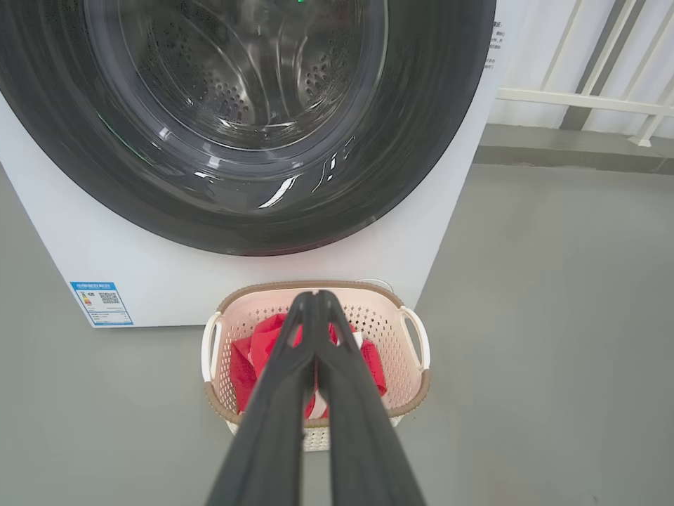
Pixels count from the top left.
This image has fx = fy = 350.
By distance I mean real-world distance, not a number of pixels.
> Next, the distance between point (231,266) and point (550,321).
Around 0.63 m.
> Need depth of point (231,266) from the camera.
Its depth is about 0.52 m.
> Distance from point (642,415) to point (585,319)?
Roughly 0.20 m in a straight line.
> Pick the farther one: point (642,415) or point (496,262).
Point (496,262), by depth.
